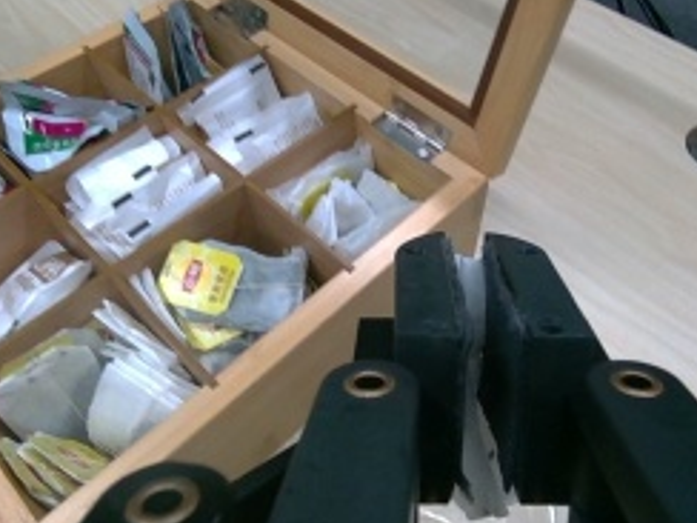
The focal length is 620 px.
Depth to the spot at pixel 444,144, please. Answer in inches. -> Somewhere near 11.7 in.
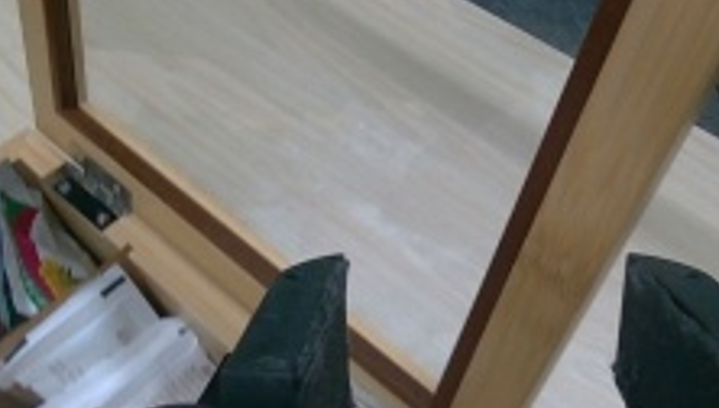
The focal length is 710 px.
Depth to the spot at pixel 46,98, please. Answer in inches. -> Somewhere near 11.3 in.
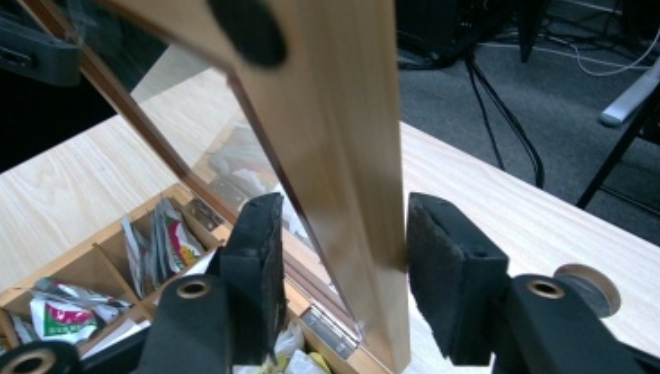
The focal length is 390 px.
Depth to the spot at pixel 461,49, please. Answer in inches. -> Somewhere near 65.9 in.
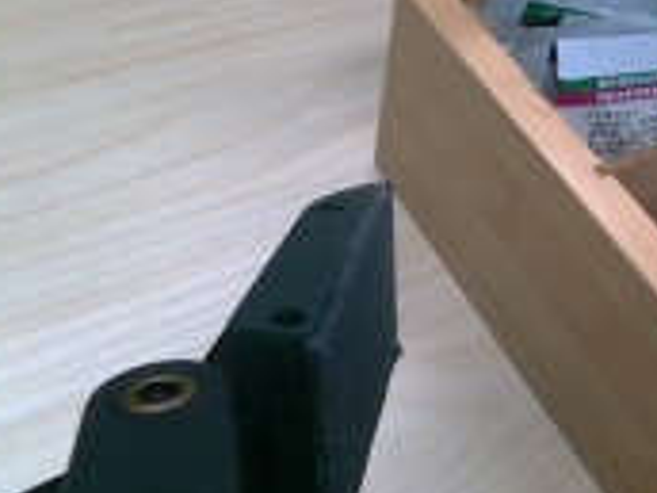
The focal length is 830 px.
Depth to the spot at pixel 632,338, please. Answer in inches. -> Somewhere near 7.0 in.
